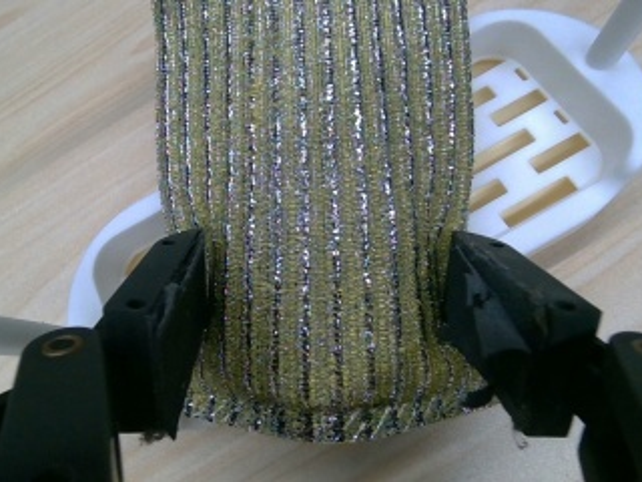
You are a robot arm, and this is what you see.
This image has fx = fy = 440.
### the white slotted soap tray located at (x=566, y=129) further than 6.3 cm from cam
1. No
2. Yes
2.

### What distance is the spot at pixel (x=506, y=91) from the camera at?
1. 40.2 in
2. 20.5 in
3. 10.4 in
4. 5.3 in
4.

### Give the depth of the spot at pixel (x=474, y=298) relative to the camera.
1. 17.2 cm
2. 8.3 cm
2.

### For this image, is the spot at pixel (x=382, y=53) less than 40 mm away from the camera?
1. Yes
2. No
2.

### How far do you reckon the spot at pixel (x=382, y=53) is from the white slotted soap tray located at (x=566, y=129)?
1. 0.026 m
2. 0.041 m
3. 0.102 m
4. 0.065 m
4.

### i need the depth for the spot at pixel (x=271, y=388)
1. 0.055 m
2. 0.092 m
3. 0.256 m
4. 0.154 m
2.

